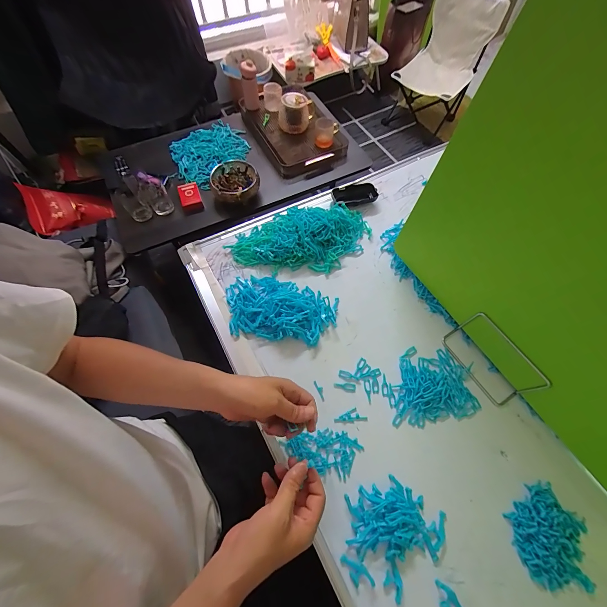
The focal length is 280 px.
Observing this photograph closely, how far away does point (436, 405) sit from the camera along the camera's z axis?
0.491 m

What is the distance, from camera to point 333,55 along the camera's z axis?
146.9cm

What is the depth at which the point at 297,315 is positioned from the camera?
53.1 cm

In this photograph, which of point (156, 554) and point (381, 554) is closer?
point (156, 554)

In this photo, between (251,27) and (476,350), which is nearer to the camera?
(476,350)

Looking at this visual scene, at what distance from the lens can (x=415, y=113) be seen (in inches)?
62.00

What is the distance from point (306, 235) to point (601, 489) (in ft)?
2.163

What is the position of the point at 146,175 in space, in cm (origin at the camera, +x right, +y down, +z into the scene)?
(-46.9, -38.1, 84.5)

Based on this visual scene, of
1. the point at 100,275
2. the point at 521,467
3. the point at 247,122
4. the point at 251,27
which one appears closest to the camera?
the point at 521,467

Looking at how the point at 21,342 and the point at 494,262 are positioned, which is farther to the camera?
the point at 494,262

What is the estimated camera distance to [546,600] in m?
0.392

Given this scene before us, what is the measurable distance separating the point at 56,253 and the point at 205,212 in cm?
39.5

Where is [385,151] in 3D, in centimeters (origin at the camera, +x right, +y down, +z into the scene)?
(42.9, -79.0, 147.9)

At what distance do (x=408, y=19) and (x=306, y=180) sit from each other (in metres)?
1.272

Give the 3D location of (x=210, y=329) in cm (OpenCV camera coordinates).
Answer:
(-33.6, 9.2, 102.6)

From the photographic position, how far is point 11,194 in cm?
107.1

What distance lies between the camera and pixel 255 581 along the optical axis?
0.959 feet

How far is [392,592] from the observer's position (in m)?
0.388

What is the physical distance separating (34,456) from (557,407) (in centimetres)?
71.8

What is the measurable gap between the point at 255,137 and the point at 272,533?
1094 millimetres

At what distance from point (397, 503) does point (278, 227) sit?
1.760 feet

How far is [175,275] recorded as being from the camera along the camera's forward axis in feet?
4.046

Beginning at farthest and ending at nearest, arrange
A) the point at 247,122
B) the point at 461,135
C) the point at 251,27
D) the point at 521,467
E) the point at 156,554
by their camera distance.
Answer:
the point at 251,27 > the point at 247,122 > the point at 521,467 > the point at 461,135 > the point at 156,554
